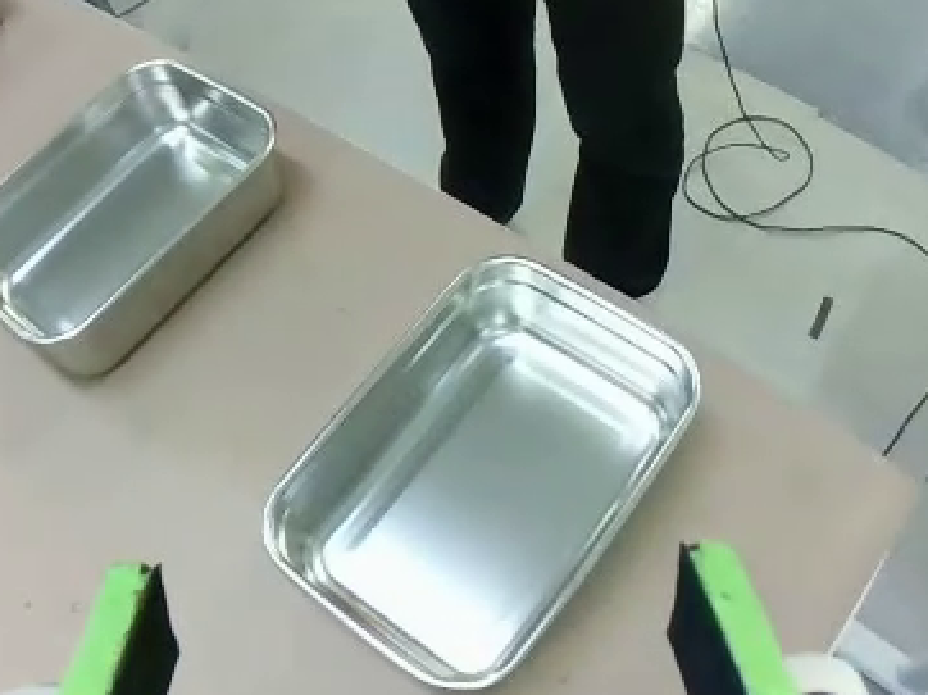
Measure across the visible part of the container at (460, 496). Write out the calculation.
Real size ≈ 18.8 cm
Edges: (355, 628), (609, 306)
Size in pixels = √((609 − 355)² + (628 − 306)²) = 410 px
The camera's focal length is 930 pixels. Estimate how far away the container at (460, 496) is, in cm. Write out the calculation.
Distance = focal length × real size ÷ size in pixels = 930 × 18.8 ÷ 410 = 42.6 cm
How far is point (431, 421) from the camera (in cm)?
45.3
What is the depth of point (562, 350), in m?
0.458
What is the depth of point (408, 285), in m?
0.501
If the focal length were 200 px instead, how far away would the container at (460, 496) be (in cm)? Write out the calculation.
Distance = focal length × real size ÷ size in pixels = 200 × 18.8 ÷ 410 = 9.2 cm
